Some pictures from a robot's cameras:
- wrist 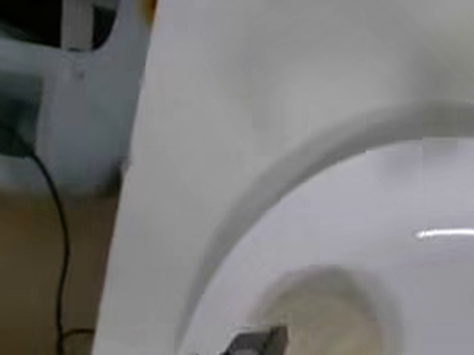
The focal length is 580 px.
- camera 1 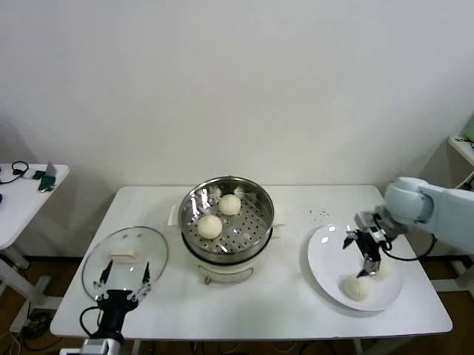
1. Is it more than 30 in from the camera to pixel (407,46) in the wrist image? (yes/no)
no
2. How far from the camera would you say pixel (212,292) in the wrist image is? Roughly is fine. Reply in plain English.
Roughly 13 in from the viewpoint.
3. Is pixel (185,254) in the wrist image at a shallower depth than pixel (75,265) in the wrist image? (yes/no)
yes
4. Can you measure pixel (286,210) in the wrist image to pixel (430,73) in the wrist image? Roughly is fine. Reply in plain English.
Approximately 5 in.
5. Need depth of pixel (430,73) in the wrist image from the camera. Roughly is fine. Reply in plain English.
13 in or so.
